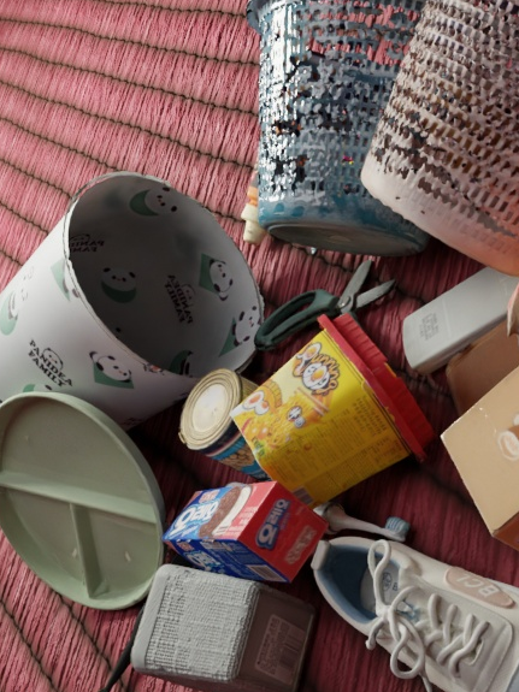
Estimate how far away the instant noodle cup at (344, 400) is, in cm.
86.9
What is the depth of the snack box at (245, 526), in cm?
89.4
